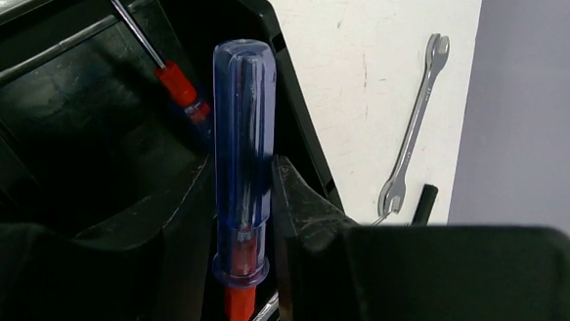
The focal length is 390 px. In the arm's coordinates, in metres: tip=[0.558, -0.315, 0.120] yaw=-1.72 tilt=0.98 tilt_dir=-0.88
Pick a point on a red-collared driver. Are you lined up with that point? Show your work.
Red-collared driver: pixel (178, 85)
Where the gripper would land if lowered vertically: (134, 125)
Error right in the picture: about 0.007 m
Error up in the picture: about 0.025 m
Picture right, in the arm's axes = (cos(yaw), sin(yaw)) = (cos(-1.72), sin(-1.72)) = (-0.149, -0.989)
Picture up, in the arm's axes = (-sin(yaw), cos(yaw)) = (0.989, -0.149)
Move = error right * picture right + error up * picture up = 0.007 * (-0.149, -0.989) + 0.025 * (0.989, -0.149) = (0.024, -0.011) m
Target = tip + move = (0.558, -0.315) + (0.024, -0.011) = (0.582, -0.326) m
Length of the move = sqrt(0.024^2 + (-0.011)^2) = 0.026 m
Lined up (within 0.02 m)? 0.026 >= 0.02, so no
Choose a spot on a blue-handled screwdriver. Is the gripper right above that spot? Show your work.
Blue-handled screwdriver: pixel (241, 156)
Where the gripper would land if lowered vertically: (134, 125)
Error right in the picture: about -0.010 m (as if seen from straight overhead; perspective puts the point's pixel right of the landing spot)
Error up in the picture: about 0.009 m (as if seen from straight overhead; perspective puts the point's pixel below the landing spot)
Picture right, in the arm's axes = (cos(yaw), sin(yaw)) = (cos(-1.72), sin(-1.72)) = (-0.149, -0.989)
Picture up, in the arm's axes = (-sin(yaw), cos(yaw)) = (0.989, -0.149)
Move = error right * picture right + error up * picture up = -0.010 * (-0.149, -0.989) + 0.009 * (0.989, -0.149) = (0.010, 0.009) m
Target = tip + move = (0.558, -0.315) + (0.010, 0.009) = (0.568, -0.306) m
Length of the move = sqrt(0.010^2 + 0.009^2) = 0.013 m
Lined up (within 0.02 m)? 0.013 < 0.02, so yes
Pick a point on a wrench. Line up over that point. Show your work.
Wrench: pixel (416, 126)
Where the gripper would land if lowered vertically: (134, 125)
Error right in the picture: about 0.351 m
Error up in the picture: about -0.057 m
Picture right, in the arm's axes = (cos(yaw), sin(yaw)) = (cos(-1.72), sin(-1.72)) = (-0.149, -0.989)
Picture up, in the arm's axes = (-sin(yaw), cos(yaw)) = (0.989, -0.149)
Move = error right * picture right + error up * picture up = 0.351 * (-0.149, -0.989) + (-0.057) * (0.989, -0.149) = (-0.109, -0.339) m
Target = tip + move = (0.558, -0.315) + (-0.109, -0.339) = (0.449, -0.654) m
Length of the move = sqrt((-0.109)^2 + (-0.339)^2) = 0.356 m
Lined up to begin with (within 0.02 m)? 0.356 >= 0.02, so no
